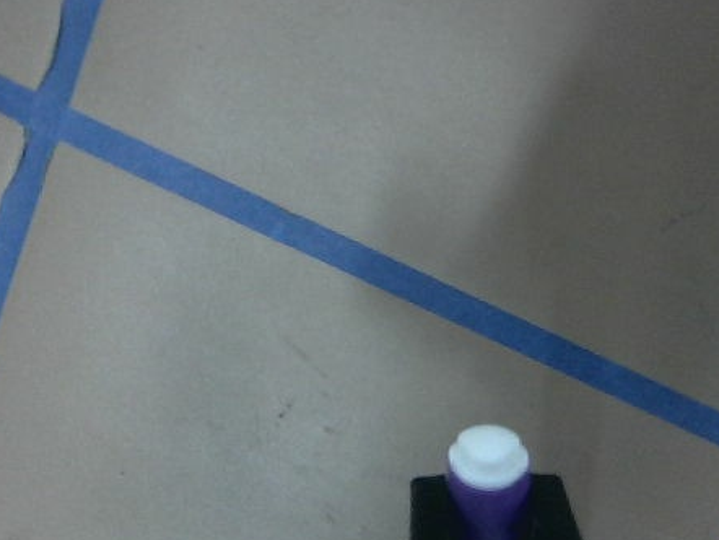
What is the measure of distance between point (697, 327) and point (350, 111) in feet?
0.385

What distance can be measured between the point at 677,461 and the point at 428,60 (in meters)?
0.141

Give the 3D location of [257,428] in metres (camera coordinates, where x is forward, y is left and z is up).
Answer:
(0.241, 0.032, -0.050)

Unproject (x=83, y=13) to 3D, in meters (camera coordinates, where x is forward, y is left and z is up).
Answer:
(0.212, 0.075, 0.070)

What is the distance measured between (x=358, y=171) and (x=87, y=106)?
3.09 inches

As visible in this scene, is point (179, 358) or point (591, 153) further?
point (179, 358)

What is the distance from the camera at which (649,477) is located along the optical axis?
0.228 metres

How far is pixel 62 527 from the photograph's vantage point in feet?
0.860

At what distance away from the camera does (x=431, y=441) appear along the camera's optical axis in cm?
23.4

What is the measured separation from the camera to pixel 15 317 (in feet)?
0.793

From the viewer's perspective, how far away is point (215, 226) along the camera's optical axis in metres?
0.224

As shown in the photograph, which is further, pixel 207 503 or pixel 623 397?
pixel 207 503

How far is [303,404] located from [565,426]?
0.081 m

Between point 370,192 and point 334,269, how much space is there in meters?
0.025

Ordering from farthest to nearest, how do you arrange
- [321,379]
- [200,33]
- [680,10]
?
[321,379] > [200,33] > [680,10]

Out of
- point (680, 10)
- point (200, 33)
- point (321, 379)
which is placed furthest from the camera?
point (321, 379)

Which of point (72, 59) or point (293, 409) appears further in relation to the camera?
point (293, 409)

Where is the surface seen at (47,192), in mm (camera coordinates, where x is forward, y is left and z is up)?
(228, 90, 23)

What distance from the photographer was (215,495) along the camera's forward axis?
0.250 m

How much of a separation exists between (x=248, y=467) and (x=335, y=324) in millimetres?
58

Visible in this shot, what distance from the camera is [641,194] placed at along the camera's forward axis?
0.203 metres

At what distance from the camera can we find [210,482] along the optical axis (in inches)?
9.81

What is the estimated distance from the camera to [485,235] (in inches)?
8.40
